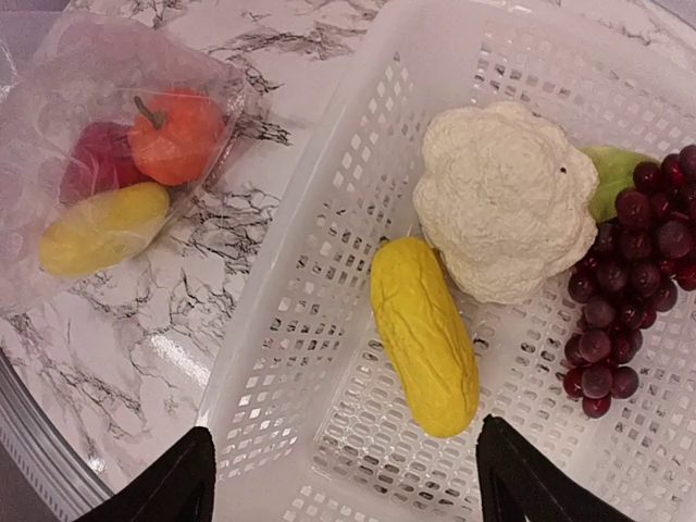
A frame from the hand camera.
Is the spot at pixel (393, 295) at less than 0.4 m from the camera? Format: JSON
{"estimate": true}
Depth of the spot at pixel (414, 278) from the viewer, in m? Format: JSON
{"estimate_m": 0.197}
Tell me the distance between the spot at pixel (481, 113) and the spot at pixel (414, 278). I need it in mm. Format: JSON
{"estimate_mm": 98}
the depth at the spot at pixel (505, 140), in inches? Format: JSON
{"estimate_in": 6.6}
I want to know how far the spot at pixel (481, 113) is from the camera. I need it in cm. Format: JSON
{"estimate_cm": 18.6}
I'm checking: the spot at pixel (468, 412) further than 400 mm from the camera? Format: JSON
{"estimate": false}
